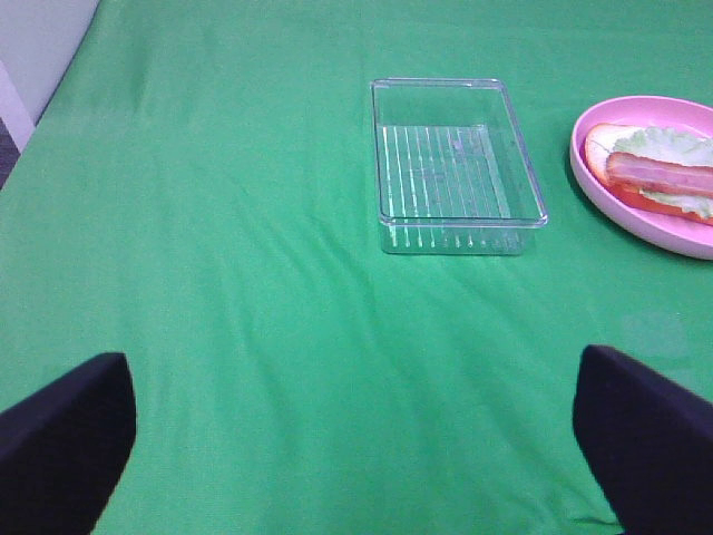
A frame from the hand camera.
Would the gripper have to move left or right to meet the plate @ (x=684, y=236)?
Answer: right
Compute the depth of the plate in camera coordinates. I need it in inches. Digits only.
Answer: 17.8
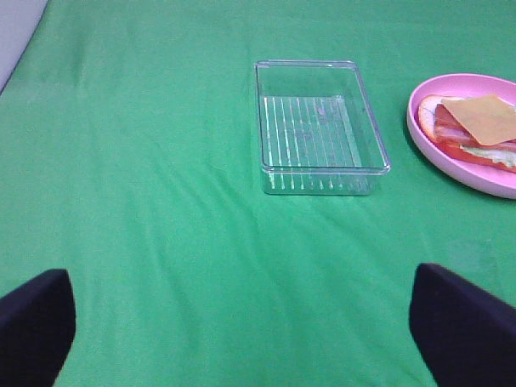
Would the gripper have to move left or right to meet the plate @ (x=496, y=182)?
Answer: right
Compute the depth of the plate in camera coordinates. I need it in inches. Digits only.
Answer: 17.9
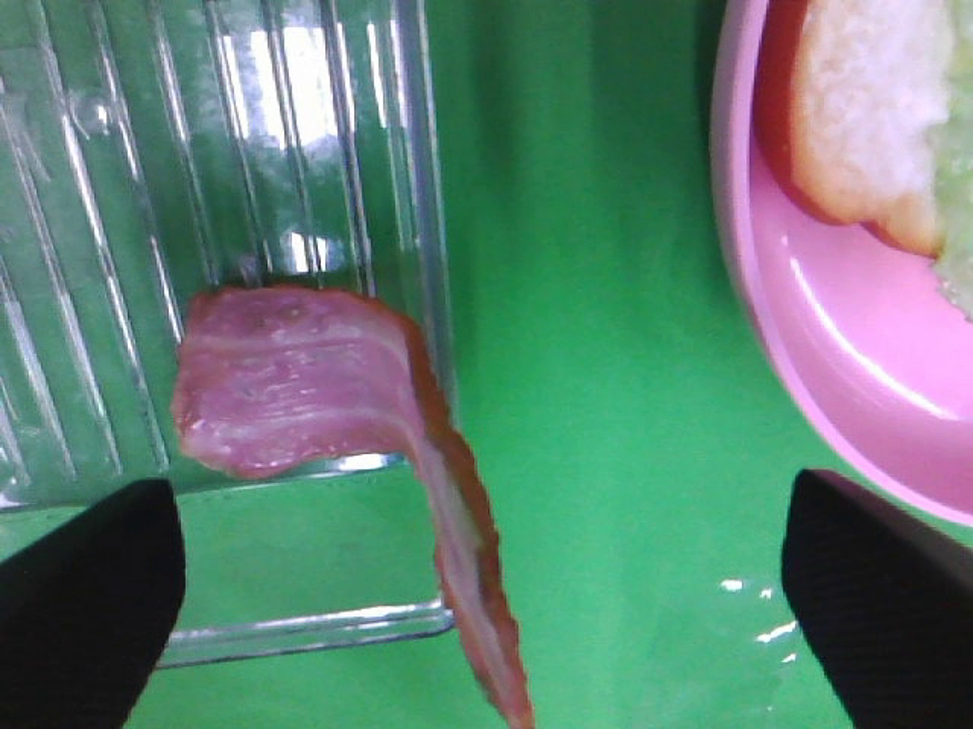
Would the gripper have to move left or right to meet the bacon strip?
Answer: left
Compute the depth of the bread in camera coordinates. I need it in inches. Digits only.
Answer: 5.6
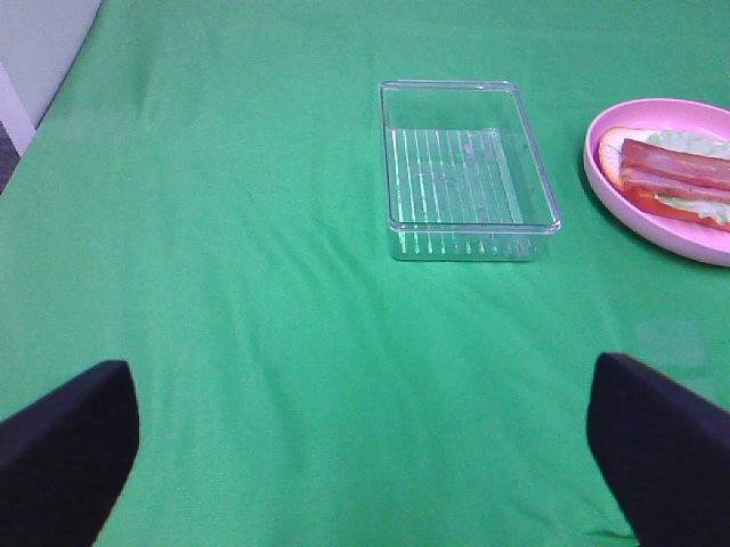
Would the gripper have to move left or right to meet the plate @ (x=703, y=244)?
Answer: right
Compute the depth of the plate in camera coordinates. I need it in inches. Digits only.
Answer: 17.9
